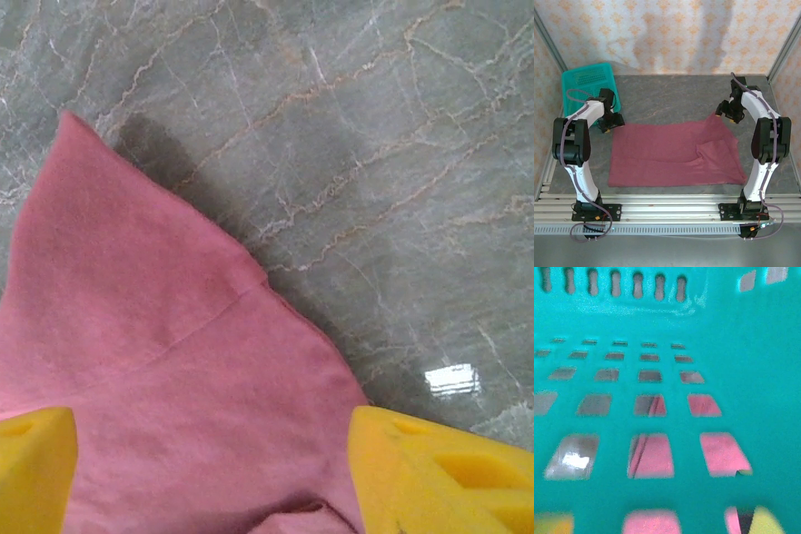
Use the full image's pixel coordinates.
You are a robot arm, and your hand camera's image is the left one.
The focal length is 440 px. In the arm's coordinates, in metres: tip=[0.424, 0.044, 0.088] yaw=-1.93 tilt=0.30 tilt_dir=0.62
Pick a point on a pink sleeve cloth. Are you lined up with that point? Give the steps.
Pink sleeve cloth: pixel (138, 335)
Where the gripper would land: (255, 318)
Offset right in the picture ≈ -0.039 m
Offset up in the picture ≈ -0.007 m
Picture right, in the arm's axes = (cos(yaw), sin(yaw)) = (cos(-1.93), sin(-1.93)) = (-0.352, -0.936)
Picture up, in the arm's axes = (-sin(yaw), cos(yaw)) = (0.936, -0.352)
Move = offset right × picture right + offset up × picture up = -0.039 × (-0.352, -0.936) + (-0.007) × (0.936, -0.352) = (0.007, 0.039) m
Goal = tip + move = (0.424, 0.044) + (0.007, 0.039) = (0.431, 0.083) m
Length of the move = √(0.007² + 0.039²) = 0.040 m
Lined up (within 0.02 m)? 0.040 ≥ 0.02, so no
